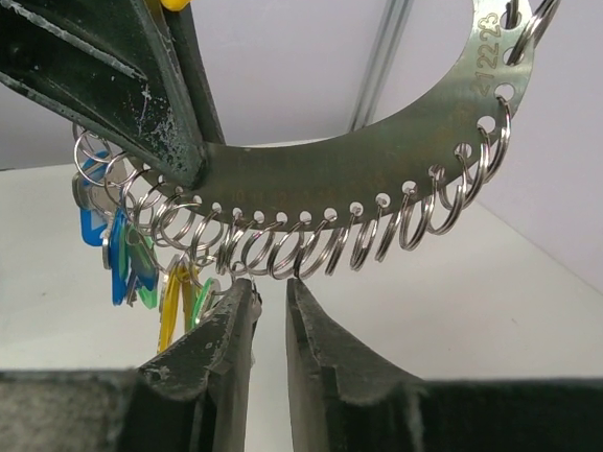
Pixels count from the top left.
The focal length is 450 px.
Operator: Give me the depth of the spot at pixel (384, 92).
a. 50.6 cm b. 87.5 cm
Robot: b
Operator: How far does the camera sit from the spot at pixel (589, 290)?
a. 61.5 cm b. 256.9 cm c. 125.7 cm
Robot: a
Operator: Say how far the spot at pixel (384, 92) is from the spot at pixel (16, 253).
a. 33.2 cm b. 68.5 cm c. 16.1 cm
Robot: b
Operator: What distance is the spot at pixel (79, 333) from the camera at?
a. 4.5 cm b. 19.2 cm c. 9.3 cm d. 39.5 cm
Robot: d
Operator: What is the Euclidean distance between the spot at pixel (587, 127) and the spot at pixel (324, 332)?
a. 117.2 cm b. 33.7 cm c. 62.8 cm
Robot: c
